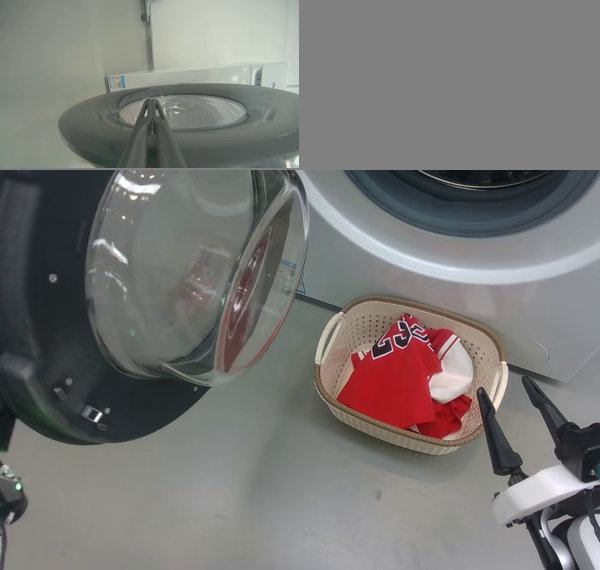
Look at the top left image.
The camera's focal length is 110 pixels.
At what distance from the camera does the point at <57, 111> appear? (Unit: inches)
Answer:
~18 inches
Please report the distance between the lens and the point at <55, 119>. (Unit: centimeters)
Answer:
~44 centimeters
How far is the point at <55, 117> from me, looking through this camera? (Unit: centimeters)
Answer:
~44 centimeters
